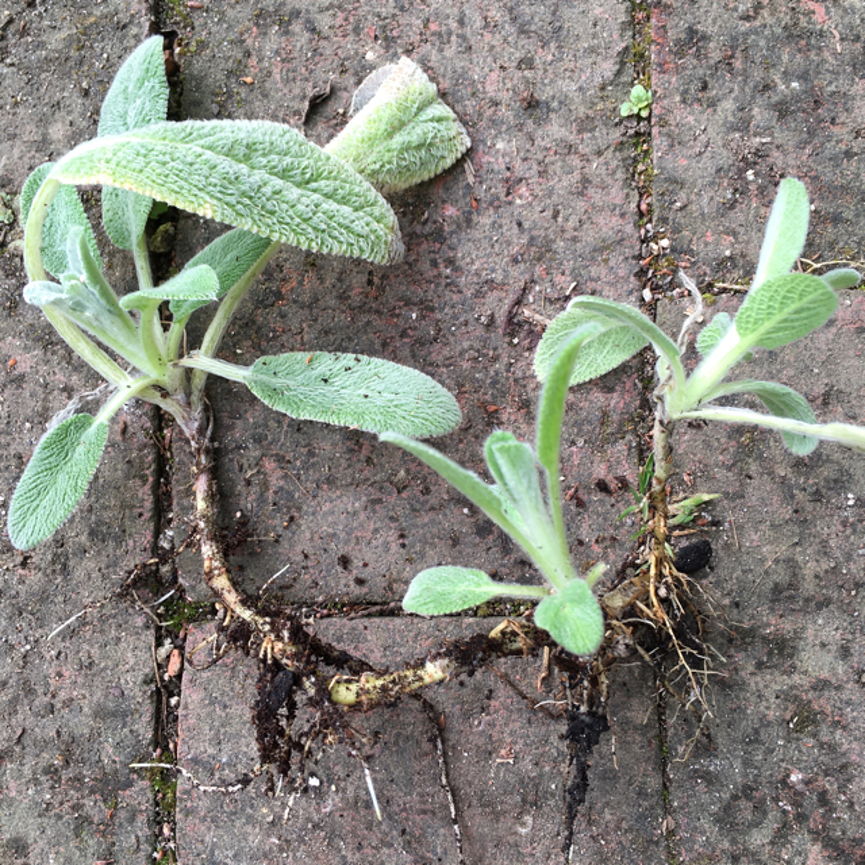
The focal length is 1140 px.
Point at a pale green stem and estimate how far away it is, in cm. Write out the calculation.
Location: (57, 316)
Opposite edges: (30, 206), (116, 384)
Size in the image = √((116 - 30)² + (384 - 206)²) = 198 px
Physical size ≈ 4.4 cm
Distance from the camera = focal length · physical size / size in the image = 1140 · 4.4 / 198 = 25.3 cm
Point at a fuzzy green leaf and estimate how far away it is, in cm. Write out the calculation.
Location: (246, 183)
Opposite edges: (76, 147), (395, 220)
Size in the image = √((395 - 76)² + (220 - 147)²) = 327 px
Physical size ≈ 6.8 cm
Distance from the camera = focal length · physical size / size in the image = 1140 · 6.8 / 327 = 23.7 cm
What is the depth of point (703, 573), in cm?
26.2
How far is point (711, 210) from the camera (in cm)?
27.0
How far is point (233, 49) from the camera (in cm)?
28.7
